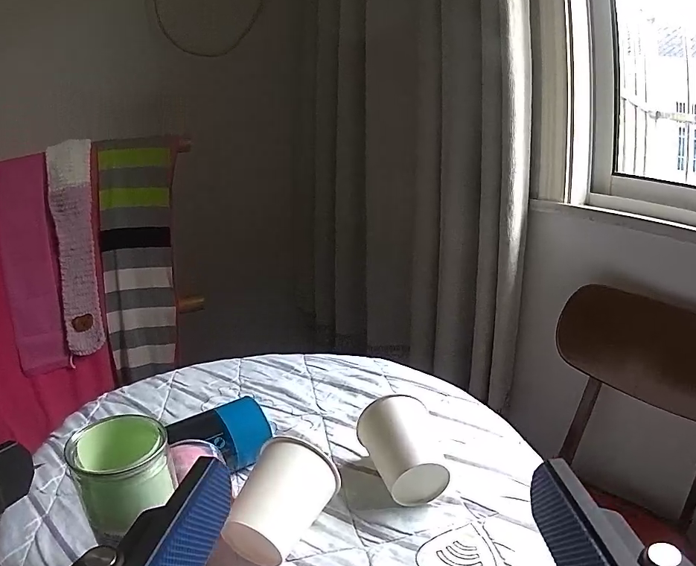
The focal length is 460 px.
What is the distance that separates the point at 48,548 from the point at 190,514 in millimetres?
342

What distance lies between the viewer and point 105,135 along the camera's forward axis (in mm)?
1300

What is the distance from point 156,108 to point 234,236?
54.2 cm

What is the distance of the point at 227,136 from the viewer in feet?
5.039

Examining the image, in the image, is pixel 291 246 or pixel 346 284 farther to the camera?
pixel 291 246

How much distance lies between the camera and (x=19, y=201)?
96.4 centimetres

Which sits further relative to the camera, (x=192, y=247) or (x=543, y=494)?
(x=192, y=247)

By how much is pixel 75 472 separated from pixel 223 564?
0.147 meters

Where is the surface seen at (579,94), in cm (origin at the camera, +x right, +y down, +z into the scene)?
(50.1, -43.9, 87.2)

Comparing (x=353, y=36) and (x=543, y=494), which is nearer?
(x=543, y=494)

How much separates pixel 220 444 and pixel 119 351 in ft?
3.027

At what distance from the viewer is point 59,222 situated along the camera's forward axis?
1.026 m

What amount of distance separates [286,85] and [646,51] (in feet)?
4.042

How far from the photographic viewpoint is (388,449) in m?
0.372

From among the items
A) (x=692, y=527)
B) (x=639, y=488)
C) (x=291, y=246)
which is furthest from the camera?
(x=291, y=246)

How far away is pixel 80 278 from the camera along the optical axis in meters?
1.071

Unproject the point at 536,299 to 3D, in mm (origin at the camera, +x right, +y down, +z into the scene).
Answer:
(419, 28, 967)

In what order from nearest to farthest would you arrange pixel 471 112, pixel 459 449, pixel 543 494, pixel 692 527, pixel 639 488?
pixel 543 494 → pixel 459 449 → pixel 692 527 → pixel 639 488 → pixel 471 112

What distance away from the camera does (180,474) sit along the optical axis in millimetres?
324

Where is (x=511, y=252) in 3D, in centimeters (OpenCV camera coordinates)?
(34.0, -7.0, 92.0)

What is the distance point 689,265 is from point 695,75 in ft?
1.588

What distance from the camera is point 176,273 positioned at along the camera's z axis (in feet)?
4.917

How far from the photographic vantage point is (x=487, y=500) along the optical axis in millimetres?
361
